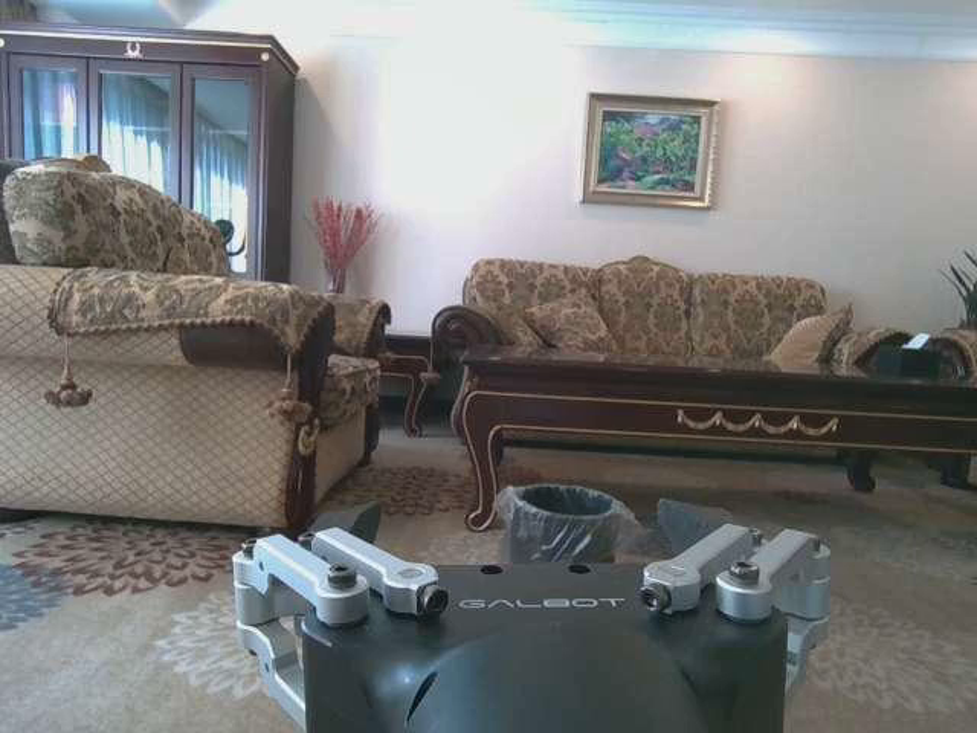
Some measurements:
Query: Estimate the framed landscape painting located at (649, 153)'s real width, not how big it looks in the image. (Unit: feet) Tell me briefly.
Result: I'd put it at 2.5ft.
